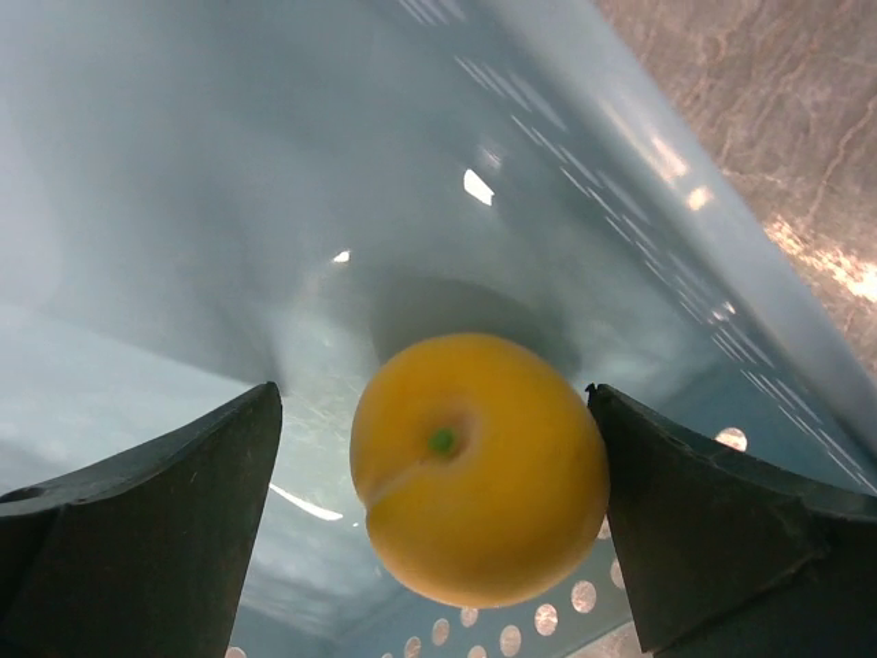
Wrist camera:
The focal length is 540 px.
<question>Let me know the depth of the basket @ (206, 207). Tell me briefly.</question>
<answer>12.7 cm from the camera.</answer>
<question>The glossy yellow fruit @ (480, 474) less wide than 13 cm?</question>
<answer>Yes.</answer>
<question>Give the 3D distance separating the basket @ (206, 207) and the glossy yellow fruit @ (480, 474). Tell me briefly.</question>
<answer>roughly 8.8 cm</answer>
